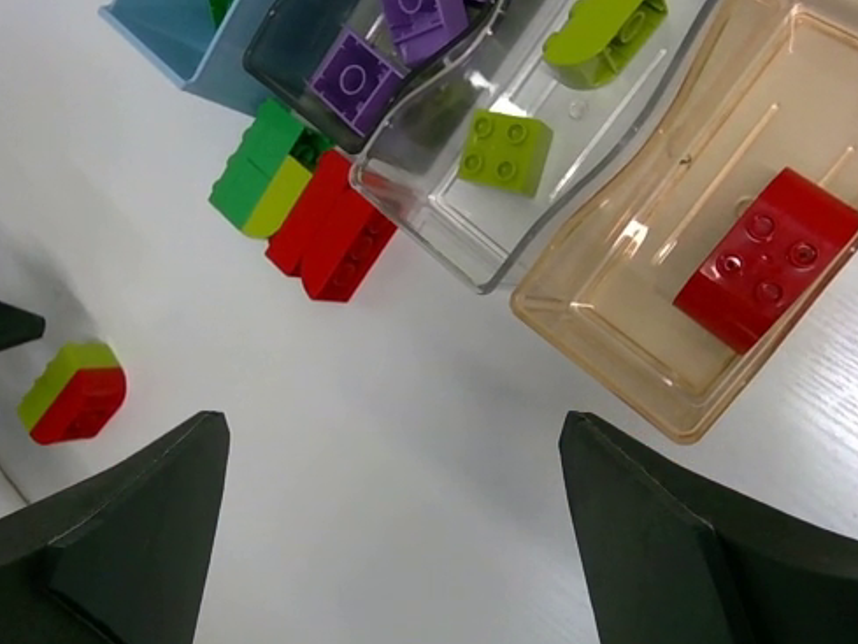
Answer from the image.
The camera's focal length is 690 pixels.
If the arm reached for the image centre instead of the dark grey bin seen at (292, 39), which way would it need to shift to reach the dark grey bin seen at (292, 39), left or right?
left
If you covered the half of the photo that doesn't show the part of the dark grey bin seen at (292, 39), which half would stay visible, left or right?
left
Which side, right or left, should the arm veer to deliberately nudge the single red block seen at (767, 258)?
right
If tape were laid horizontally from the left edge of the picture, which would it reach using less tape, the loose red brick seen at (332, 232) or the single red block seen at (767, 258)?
the loose red brick
